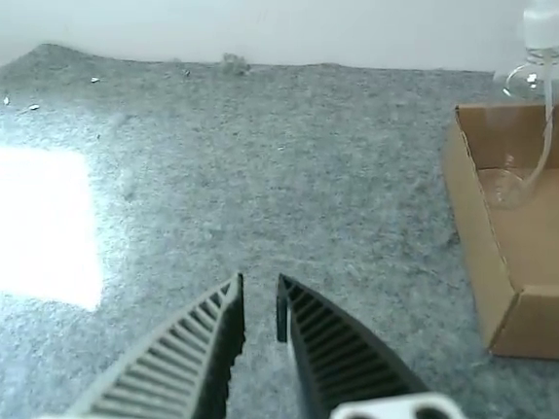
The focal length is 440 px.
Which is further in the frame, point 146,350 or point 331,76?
point 331,76

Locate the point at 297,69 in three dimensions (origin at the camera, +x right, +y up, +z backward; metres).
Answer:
(0.019, 0.148, -0.466)

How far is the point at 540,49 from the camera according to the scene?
0.221 metres

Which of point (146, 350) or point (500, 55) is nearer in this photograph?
point (146, 350)

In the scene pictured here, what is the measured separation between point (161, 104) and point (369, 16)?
0.723 feet

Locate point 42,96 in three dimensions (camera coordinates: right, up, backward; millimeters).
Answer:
(-250, 119, -473)

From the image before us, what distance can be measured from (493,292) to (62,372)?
0.742 feet

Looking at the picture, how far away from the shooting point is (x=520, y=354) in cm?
21.4

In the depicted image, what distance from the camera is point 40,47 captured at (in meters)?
0.538

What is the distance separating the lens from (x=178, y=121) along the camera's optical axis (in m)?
0.413

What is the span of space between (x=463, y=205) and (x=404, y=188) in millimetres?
55

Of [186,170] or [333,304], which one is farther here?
[186,170]

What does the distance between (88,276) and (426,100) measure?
0.314 meters

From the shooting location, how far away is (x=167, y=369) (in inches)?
3.54

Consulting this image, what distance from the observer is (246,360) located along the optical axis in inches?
9.11

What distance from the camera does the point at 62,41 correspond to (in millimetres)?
534

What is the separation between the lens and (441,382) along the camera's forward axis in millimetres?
212
